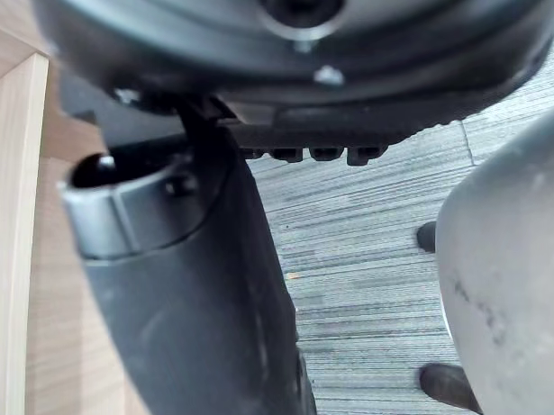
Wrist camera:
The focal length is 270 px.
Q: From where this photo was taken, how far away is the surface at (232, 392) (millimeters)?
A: 63
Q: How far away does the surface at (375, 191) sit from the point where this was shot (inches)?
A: 23.2
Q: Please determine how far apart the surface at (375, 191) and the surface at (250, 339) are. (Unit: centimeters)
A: 57.5
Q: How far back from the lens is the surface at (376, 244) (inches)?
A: 22.4
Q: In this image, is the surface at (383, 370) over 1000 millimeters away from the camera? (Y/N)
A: N
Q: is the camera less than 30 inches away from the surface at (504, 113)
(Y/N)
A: Y
